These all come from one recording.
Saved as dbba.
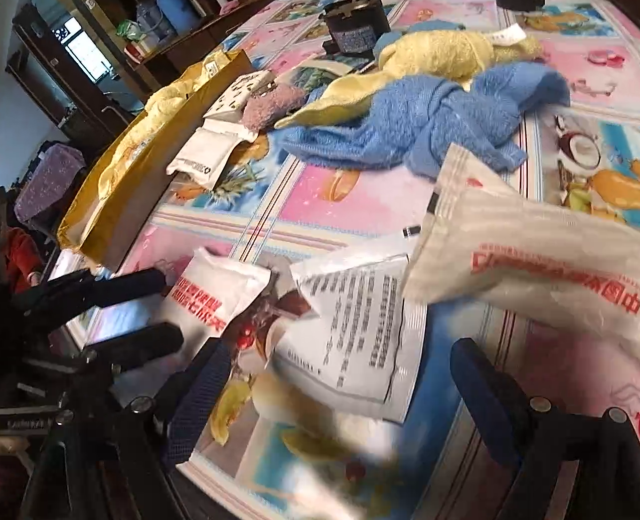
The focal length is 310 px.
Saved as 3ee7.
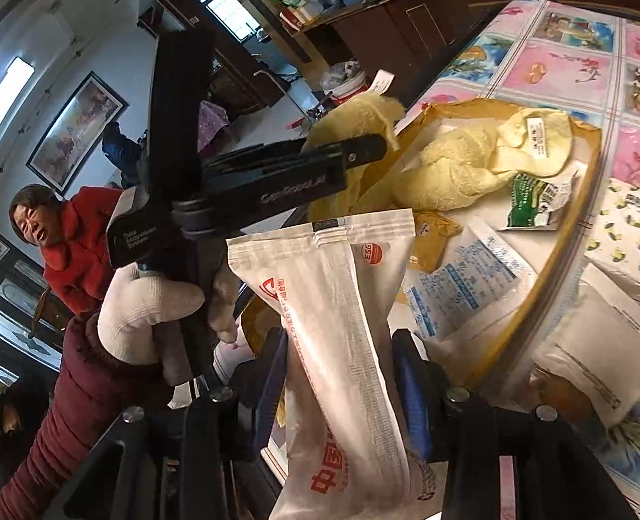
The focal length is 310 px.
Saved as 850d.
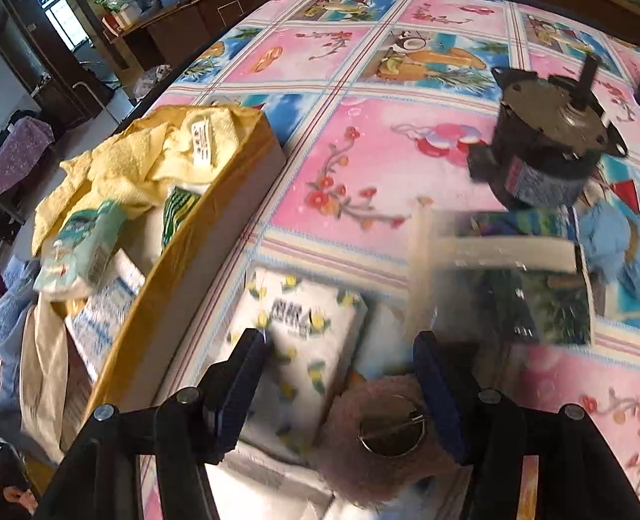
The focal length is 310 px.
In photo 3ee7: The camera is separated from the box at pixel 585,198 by 126 millimetres.
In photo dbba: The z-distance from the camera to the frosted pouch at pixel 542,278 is 91 millimetres.
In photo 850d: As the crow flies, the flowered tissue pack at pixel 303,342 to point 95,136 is 3140 millimetres.
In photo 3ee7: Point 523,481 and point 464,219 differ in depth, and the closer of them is point 523,481.
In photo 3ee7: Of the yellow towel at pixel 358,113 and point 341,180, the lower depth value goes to point 341,180.
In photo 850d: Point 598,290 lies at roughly 107 millimetres from the camera.
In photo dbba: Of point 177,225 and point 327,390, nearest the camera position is point 327,390.
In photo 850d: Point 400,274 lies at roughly 141 millimetres from the camera.
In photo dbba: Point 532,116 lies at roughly 149 millimetres from the camera.
